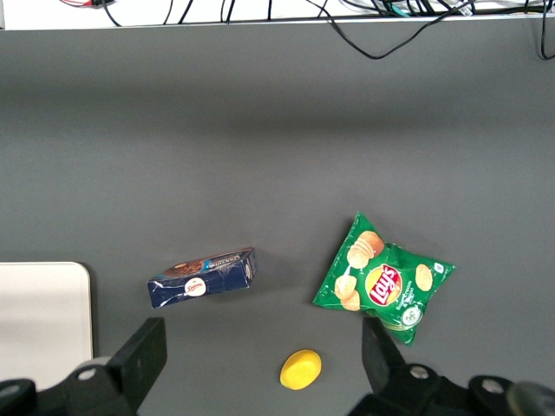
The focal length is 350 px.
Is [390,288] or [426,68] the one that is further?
[426,68]

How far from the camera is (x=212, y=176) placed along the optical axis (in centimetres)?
62.2

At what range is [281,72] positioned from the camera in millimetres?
616

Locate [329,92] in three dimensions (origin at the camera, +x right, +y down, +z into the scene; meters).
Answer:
(0.084, -0.203, 0.616)

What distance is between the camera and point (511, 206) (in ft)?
2.055

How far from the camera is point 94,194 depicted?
62.6 centimetres

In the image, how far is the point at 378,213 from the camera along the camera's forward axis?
0.623 m

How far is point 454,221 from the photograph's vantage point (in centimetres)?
62.6

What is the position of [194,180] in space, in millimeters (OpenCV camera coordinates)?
(-159, -45, 622)

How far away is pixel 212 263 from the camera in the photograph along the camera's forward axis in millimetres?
553

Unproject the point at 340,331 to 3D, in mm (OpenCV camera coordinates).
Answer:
(106, 233, 636)

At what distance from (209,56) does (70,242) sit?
42.0 cm

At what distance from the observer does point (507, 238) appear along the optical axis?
2.066 ft

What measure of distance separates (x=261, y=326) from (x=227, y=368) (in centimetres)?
10.4

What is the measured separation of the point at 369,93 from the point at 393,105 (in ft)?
0.154

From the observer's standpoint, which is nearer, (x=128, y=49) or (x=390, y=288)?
(x=390, y=288)

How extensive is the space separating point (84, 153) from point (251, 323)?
16.98 inches

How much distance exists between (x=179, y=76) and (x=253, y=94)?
0.137m

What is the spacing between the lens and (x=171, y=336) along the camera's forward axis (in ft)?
2.109

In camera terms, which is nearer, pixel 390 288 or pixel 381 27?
pixel 390 288

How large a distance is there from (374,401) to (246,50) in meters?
0.627
